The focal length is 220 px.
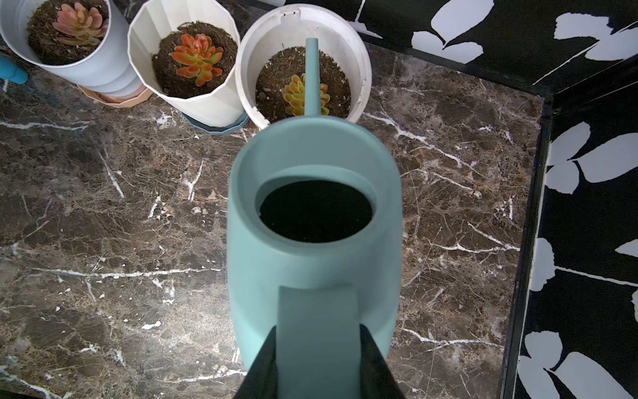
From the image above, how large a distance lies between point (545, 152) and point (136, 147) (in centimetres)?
82.7

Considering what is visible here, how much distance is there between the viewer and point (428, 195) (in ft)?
1.40

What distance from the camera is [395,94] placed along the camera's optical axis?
43.4 centimetres

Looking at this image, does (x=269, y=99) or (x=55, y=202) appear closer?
(x=269, y=99)

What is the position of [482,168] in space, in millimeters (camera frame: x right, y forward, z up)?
(328, 439, 68)

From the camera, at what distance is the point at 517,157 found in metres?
0.45

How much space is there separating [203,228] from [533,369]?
687mm

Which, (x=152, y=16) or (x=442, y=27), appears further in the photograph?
(x=442, y=27)

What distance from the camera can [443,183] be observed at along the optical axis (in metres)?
0.43

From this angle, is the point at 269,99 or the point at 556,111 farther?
the point at 556,111

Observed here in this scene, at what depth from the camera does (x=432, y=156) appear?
432mm

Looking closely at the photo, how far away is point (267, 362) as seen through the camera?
0.07 m

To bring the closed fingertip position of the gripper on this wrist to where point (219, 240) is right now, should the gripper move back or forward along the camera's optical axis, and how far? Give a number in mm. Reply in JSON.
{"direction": "forward", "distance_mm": 297}

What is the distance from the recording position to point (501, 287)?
42.8 cm

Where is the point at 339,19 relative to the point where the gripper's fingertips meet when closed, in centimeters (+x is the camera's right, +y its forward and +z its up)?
(2.9, 18.7, 26.9)

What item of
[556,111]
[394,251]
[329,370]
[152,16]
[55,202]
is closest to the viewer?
[329,370]

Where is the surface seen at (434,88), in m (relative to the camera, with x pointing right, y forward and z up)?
(0.235, 0.441, 0.215)

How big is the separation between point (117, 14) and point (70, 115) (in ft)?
0.68

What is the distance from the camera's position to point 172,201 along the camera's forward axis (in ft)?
1.28

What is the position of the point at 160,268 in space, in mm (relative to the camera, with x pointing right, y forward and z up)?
(-267, 383, -101)

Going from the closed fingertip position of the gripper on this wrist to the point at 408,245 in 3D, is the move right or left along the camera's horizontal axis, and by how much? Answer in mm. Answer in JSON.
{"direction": "right", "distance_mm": 173}

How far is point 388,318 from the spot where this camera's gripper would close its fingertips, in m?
0.03

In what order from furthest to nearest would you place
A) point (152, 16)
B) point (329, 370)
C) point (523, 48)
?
point (523, 48) → point (152, 16) → point (329, 370)

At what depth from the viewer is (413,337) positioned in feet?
1.34

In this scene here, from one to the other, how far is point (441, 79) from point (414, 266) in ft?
1.13

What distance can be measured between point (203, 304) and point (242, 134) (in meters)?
0.29

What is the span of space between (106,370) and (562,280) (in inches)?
32.81
